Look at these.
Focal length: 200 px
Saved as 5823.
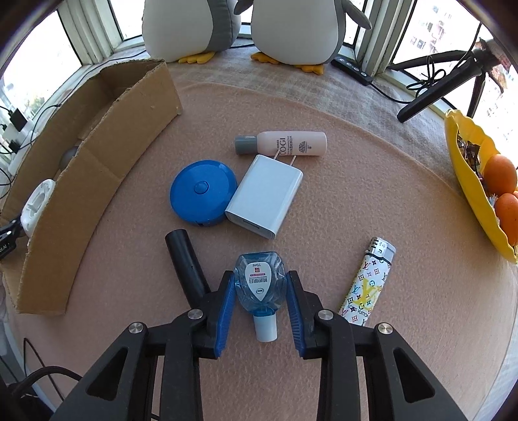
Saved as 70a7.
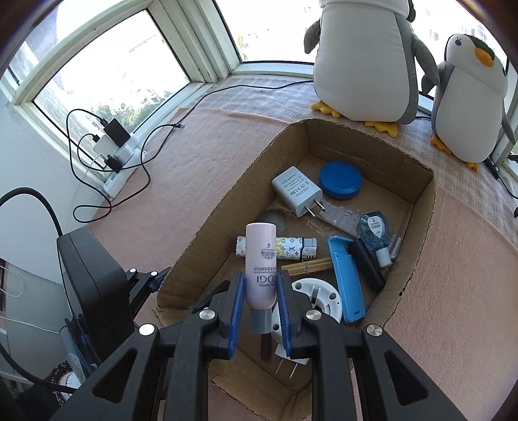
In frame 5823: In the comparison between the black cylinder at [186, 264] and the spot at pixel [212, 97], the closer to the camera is the black cylinder at [186, 264].
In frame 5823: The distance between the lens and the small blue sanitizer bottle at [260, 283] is 0.10 metres.
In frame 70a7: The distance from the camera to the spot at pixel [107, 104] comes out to 0.32 metres.
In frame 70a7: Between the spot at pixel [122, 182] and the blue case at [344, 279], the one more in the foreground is the blue case at [344, 279].
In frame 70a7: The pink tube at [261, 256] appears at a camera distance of 0.11 metres.
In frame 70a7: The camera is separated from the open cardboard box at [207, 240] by 0.19 metres.
